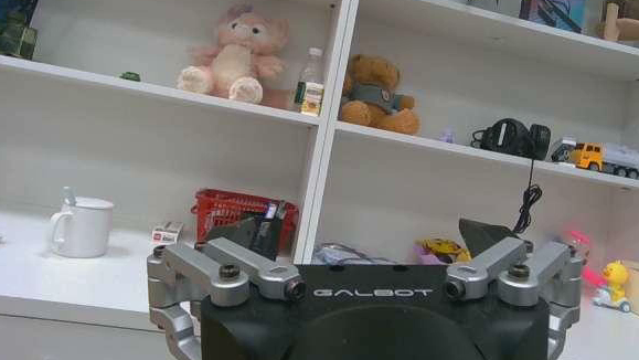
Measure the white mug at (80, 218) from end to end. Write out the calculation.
Actual size ≈ 10.2 cm
Edges: (76, 256), (83, 198)
Size in the image = √((83 − 76)² + (256 − 198)²) = 58 px
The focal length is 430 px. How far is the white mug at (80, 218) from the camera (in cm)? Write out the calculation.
Distance from the camera = focal length × actual size / size in the image = 430 × 10.2 / 58 = 75.6 cm
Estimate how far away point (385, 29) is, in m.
1.26
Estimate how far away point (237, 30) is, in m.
1.08
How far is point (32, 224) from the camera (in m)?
0.93
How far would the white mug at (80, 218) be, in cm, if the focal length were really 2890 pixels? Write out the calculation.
Distance from the camera = focal length × actual size / size in the image = 2890 × 10.2 / 58 = 508.2 cm
